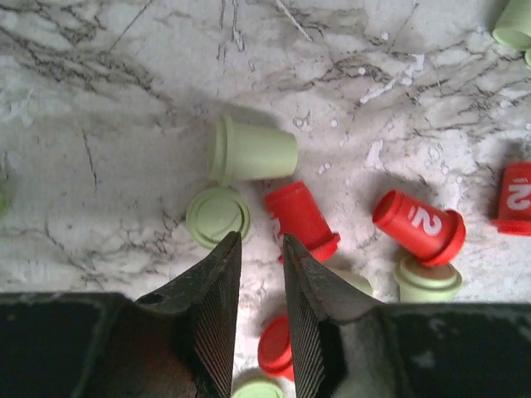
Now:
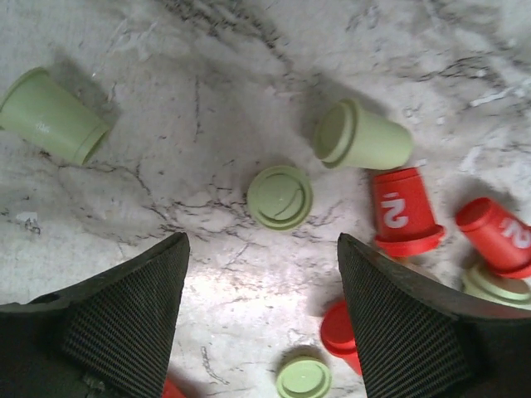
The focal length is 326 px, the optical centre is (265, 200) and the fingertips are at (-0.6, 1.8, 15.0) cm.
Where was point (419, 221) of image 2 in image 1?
[311, 232]
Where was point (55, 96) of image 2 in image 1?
out of view
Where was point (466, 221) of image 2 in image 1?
[379, 217]
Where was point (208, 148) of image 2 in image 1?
[109, 194]
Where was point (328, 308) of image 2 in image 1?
[266, 326]
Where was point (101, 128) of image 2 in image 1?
[1, 196]
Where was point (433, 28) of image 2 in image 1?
[303, 38]
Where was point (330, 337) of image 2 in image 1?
[266, 356]
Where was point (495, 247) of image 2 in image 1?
[410, 237]
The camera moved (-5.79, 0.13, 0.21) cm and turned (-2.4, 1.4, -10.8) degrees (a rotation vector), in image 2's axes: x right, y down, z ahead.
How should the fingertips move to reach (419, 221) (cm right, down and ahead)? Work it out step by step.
Match in image 1: (311, 232)
Lens distortion: small
With the camera's turn undone = (311, 232) rotated by (2.4, -1.4, 10.8) degrees = (297, 226)
Disparity in x = 297 - 419 = -122 px
Pixels from centre = 297 - 265 = 32 px
Depth = (focal length * move right - pixels from centre * move ahead) / disparity = (326 * (-5.79) - 32 * 0.21) / (-122) = (-1887.54 - 6.72) / (-122) = -1894.26 / (-122) = 15.5 cm
Right of the camera = (x - centre x) * depth / focal length = (419 - 265) * 15.5 / 326 = 7.3 cm
Down from the camera = (y - centre y) * depth / focal length = (221 - 200) * 15.5 / 326 = 1.0 cm
From the fingertips = (right, down, depth) - fingertips = (7.3, 1.0, 15.5) - (-0.6, 1.8, 15.0) = (7.9, -0.8, 0.5) cm
If I closed now, would that point be between the fingertips? no
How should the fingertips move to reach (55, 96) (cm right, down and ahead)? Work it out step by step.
Match in image 1: out of view, so can't triangulate
Depth by eye: about 14.2 cm
Right of the camera: about -9.3 cm
Down from the camera: about -4.6 cm
From the fingertips = (right, down, depth) - fingertips = (-9.3, -4.6, 14.2) - (-0.6, 1.8, 15.0) = (-8.7, -6.4, -0.8) cm
If I closed now, would that point be between the fingertips? no
